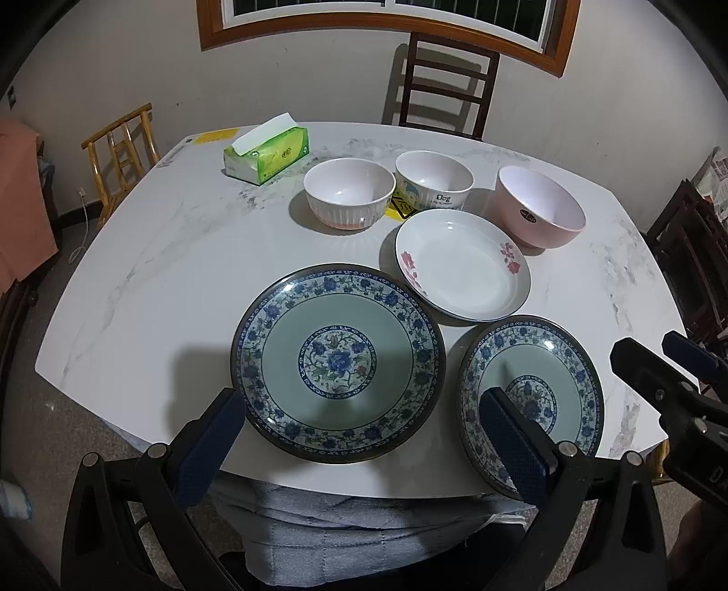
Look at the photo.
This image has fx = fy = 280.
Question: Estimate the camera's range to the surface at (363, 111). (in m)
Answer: 0.982 m.

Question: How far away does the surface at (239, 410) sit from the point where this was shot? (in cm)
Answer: 9.6 cm.

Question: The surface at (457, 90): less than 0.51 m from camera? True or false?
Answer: False.

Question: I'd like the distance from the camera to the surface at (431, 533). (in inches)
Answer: 7.6 in.

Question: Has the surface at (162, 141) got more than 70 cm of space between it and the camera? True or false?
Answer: True.

